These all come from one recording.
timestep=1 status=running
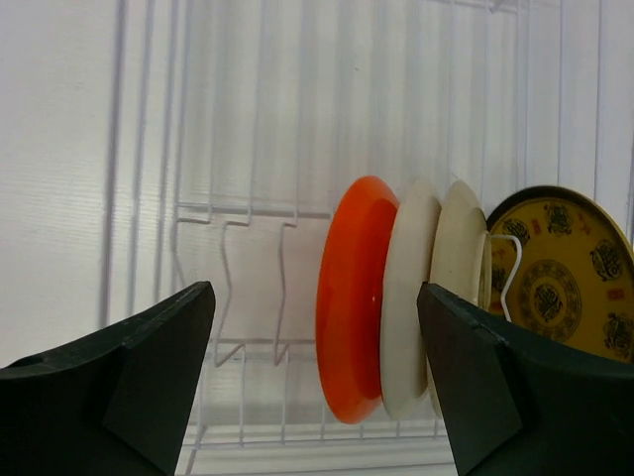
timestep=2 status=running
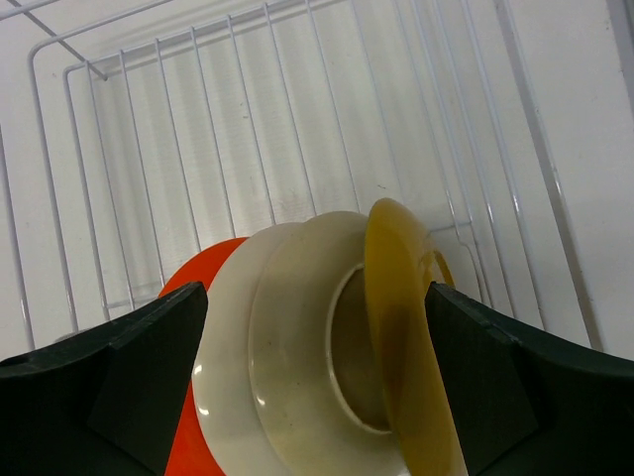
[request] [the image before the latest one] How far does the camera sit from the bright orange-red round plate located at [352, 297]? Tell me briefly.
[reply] About 18.4 cm from the camera.
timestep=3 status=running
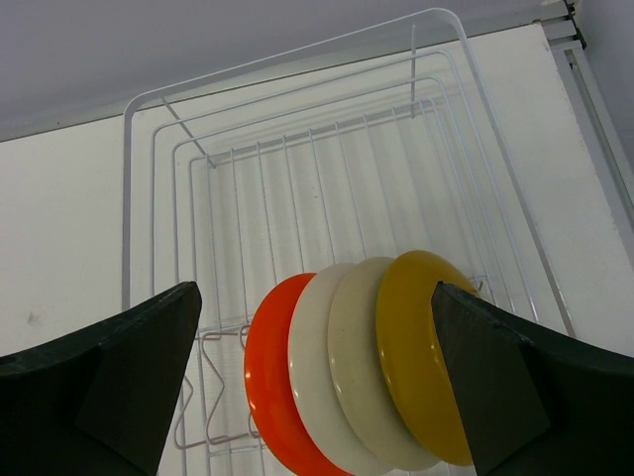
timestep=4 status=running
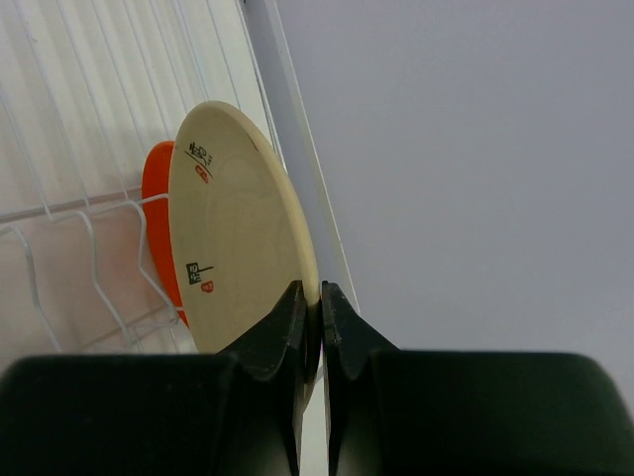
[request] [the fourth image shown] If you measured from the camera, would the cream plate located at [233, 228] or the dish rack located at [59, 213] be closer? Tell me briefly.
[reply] The cream plate, I think.
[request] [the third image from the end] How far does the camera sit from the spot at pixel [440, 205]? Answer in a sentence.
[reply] I'd estimate 28.4 cm.
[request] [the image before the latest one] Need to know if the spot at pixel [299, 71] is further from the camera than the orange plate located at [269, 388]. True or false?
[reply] True
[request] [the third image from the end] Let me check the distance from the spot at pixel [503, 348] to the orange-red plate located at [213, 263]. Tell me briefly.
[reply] About 15.3 cm.
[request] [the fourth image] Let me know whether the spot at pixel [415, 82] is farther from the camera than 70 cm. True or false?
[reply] False
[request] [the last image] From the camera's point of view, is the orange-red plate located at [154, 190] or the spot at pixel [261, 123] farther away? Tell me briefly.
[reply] The spot at pixel [261, 123], I'd say.
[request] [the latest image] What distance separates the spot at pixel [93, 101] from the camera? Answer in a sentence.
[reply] The spot at pixel [93, 101] sits about 30.8 cm away.
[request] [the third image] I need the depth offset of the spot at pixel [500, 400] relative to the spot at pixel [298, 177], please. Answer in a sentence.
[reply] I'd say -33.9 cm.
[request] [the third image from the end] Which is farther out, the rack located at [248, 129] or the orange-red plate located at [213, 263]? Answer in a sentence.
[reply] The farther one is the rack.
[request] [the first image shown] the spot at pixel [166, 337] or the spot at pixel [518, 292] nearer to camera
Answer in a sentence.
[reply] The spot at pixel [166, 337] is in front.
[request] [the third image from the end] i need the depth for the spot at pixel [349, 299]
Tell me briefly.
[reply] 18.6 cm.
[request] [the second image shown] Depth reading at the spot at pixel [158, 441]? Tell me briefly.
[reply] Roughly 10.5 cm.
